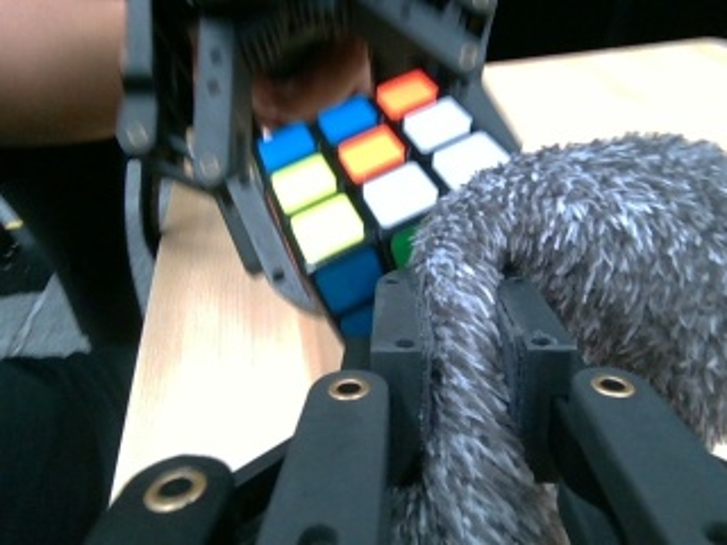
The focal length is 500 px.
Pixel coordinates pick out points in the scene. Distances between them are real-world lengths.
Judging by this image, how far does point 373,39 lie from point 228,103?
5.4 cm

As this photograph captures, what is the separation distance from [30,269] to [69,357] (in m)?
1.017

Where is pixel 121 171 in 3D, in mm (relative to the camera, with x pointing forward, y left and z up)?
(424, 198, 83)

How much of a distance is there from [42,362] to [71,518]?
14.2cm

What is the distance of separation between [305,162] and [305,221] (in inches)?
0.74

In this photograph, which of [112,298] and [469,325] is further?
[112,298]

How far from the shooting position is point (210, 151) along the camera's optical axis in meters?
0.134

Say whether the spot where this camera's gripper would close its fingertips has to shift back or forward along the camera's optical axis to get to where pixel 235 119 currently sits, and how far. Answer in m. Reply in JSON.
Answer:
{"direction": "forward", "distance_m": 0.026}

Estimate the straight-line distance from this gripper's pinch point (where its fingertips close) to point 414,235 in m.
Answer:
0.017

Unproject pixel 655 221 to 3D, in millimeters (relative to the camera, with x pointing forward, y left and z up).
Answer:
(79, -49, 9)

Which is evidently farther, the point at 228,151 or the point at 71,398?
the point at 71,398

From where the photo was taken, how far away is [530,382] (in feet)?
0.215

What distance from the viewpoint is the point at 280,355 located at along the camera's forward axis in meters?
0.253

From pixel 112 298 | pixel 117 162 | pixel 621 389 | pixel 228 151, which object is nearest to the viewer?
pixel 621 389

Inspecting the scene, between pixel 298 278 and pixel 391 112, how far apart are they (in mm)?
52

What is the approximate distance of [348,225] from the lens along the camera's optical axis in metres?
0.120

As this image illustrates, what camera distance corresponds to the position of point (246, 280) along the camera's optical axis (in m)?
0.297

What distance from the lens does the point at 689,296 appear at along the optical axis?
79mm

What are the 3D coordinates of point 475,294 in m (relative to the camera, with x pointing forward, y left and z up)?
(0.079, -0.018, -0.003)

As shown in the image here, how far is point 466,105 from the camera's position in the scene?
0.136 metres

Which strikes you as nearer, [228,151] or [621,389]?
[621,389]

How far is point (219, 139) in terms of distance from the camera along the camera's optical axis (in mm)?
134

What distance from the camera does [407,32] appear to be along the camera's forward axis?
0.475 ft

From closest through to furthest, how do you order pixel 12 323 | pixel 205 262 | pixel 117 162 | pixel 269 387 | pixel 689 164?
1. pixel 689 164
2. pixel 269 387
3. pixel 205 262
4. pixel 117 162
5. pixel 12 323

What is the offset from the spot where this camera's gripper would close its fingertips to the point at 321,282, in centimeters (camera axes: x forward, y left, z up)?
(0.9, 2.9, 0.4)

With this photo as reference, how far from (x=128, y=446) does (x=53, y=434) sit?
0.086 meters

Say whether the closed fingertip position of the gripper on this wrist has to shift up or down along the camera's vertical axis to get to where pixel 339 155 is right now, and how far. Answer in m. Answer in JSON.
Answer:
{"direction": "up", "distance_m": 0.037}
